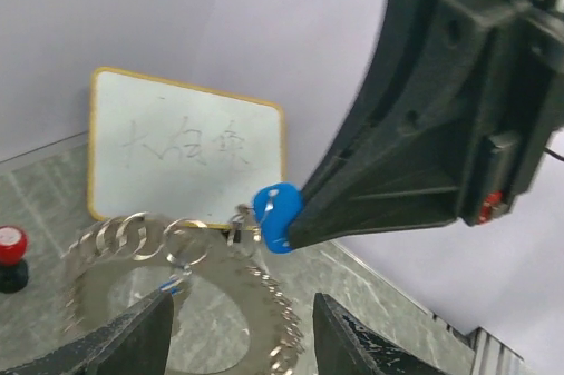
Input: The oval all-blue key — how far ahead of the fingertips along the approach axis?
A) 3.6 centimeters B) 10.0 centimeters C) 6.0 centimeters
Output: C
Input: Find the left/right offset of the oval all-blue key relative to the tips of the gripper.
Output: 0.6 centimeters to the right
